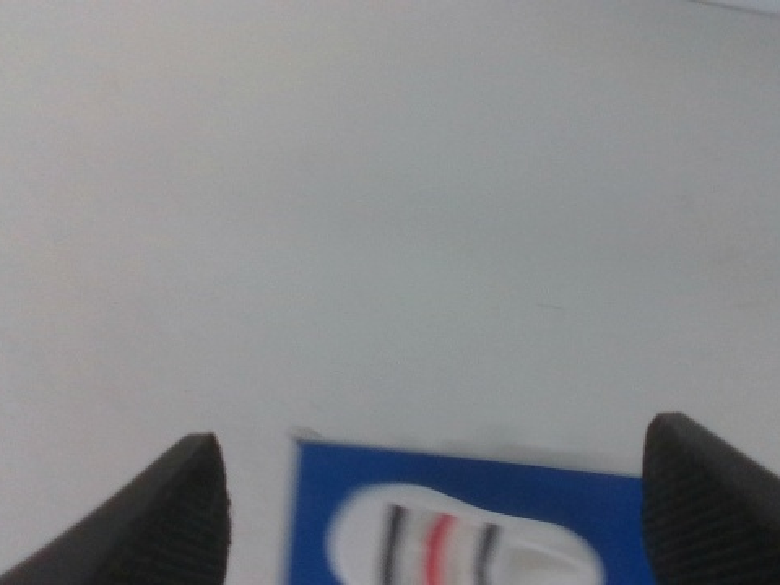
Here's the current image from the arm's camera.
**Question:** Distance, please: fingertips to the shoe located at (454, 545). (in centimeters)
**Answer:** About 28.2 centimeters

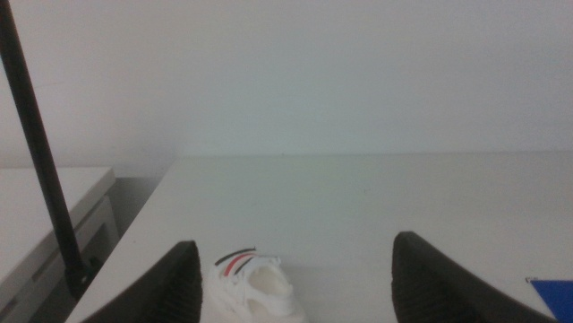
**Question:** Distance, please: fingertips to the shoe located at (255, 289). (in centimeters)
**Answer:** About 21.3 centimeters

